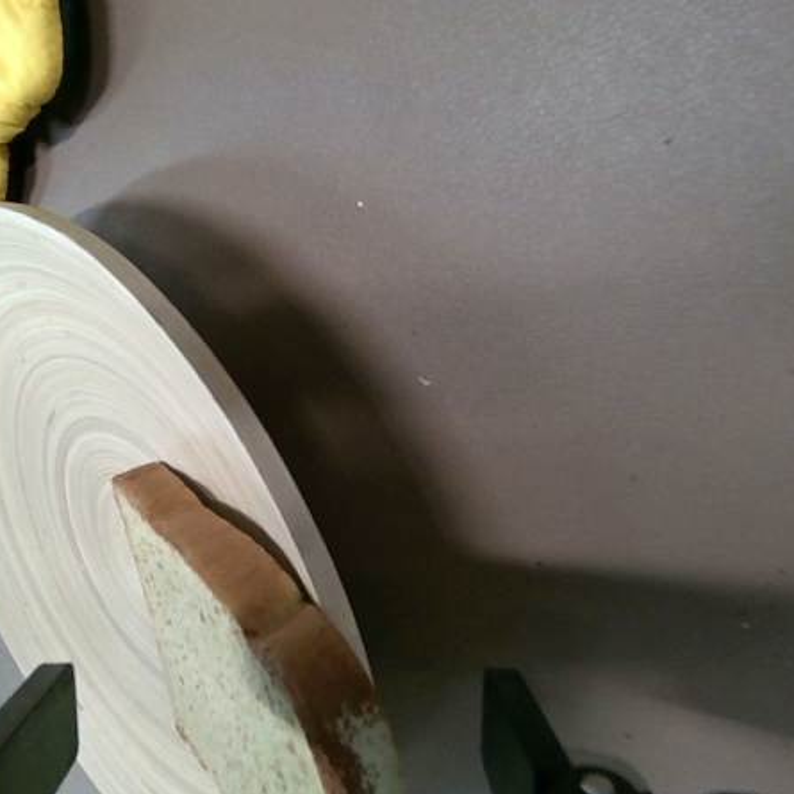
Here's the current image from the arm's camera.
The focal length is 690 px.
<question>What's the forward offset of the round light-wood plate at 59,375 from the fingertips along the tool axis?
1: 49.8 centimetres
2: 24.2 centimetres
3: 11.7 centimetres
4: 5.7 centimetres</question>
<answer>3</answer>
<question>What direction, left or right, puts the gripper in line with the round light-wood plate at 59,375?
1: left
2: right</question>
<answer>1</answer>
<question>Can you tell me how I should move the hand, sideways, vertically and forward or back, to get to the bread at 277,709 in centimetres?</question>
<answer>0.1 centimetres to the left, 0.1 centimetres down, 1.0 centimetres back</answer>
